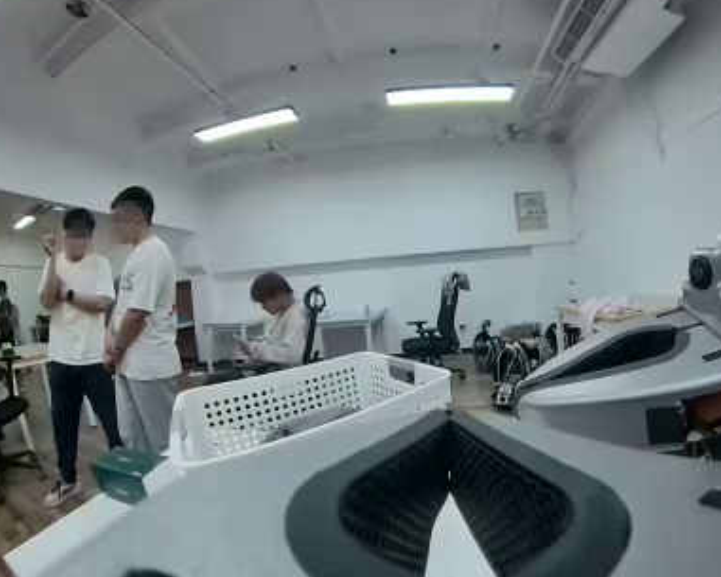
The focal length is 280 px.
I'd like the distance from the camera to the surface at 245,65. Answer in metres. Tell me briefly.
Approximately 2.64 m.

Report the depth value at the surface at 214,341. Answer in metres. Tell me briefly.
That's 4.72 m.

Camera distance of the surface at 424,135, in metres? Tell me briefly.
3.54 m or so.

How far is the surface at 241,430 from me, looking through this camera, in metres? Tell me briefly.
It's about 0.45 m away.

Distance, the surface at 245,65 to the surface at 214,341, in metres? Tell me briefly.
That's roughly 3.95 m.

